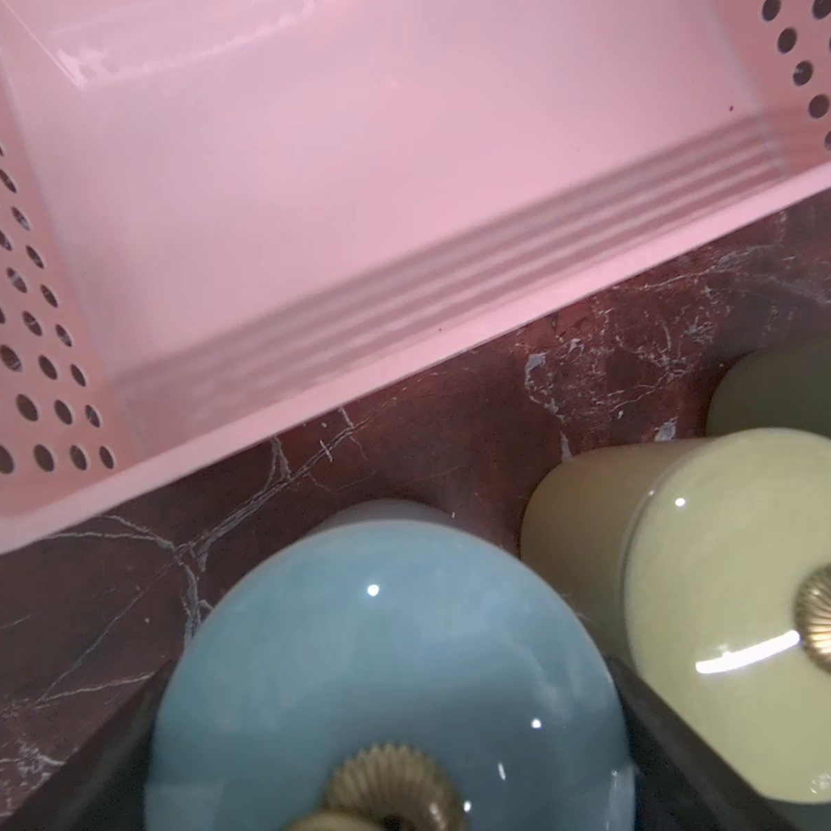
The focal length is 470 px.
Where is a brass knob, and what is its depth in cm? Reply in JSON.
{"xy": [383, 783], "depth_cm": 6.4}
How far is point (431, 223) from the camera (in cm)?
20.3
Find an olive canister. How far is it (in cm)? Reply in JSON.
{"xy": [769, 611], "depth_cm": 10.4}
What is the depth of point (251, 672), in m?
0.07
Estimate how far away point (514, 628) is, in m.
0.07
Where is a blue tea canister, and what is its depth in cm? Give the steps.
Pixel: (374, 647)
Endpoints: (178, 665), (605, 665)
Size in the image = 605 - 178 = 427 px
Physical size ≈ 7.0 cm
Depth = focal length * physical size / size in the image = 470 * 7.0 / 427 = 7.7 cm
